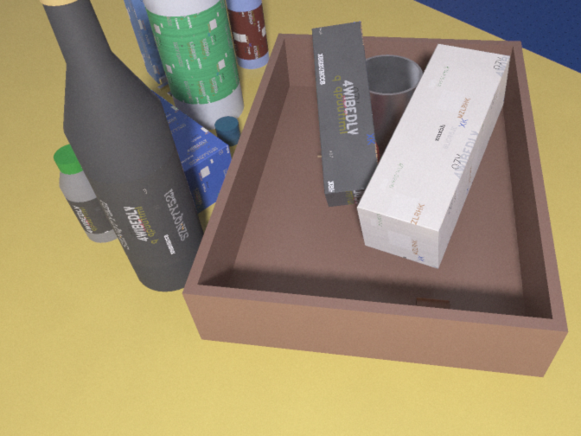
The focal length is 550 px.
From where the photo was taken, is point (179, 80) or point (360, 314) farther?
point (179, 80)

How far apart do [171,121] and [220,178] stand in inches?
3.40

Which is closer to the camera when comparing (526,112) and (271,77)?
(526,112)

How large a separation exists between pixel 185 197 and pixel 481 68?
29.9cm

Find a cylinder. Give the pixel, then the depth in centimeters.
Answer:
(227, 130), 67.2 centimeters

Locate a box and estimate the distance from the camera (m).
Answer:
(344,112), 0.552 m

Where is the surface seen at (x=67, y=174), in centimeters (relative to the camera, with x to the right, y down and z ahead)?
(-21.1, -4.1, 53.8)

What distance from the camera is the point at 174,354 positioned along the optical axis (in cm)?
50.6

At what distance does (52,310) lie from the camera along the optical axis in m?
0.550

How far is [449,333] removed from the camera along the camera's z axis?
431mm

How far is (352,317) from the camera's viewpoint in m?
0.438

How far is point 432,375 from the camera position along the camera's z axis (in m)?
0.468

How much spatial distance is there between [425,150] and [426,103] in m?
0.056

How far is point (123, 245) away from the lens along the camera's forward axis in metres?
0.514

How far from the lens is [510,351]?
43.5cm

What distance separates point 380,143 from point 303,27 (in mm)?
318

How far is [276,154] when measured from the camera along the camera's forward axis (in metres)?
0.668

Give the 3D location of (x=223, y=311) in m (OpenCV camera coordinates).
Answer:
(-0.056, 0.078, 0.468)

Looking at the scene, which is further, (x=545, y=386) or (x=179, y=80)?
(x=179, y=80)
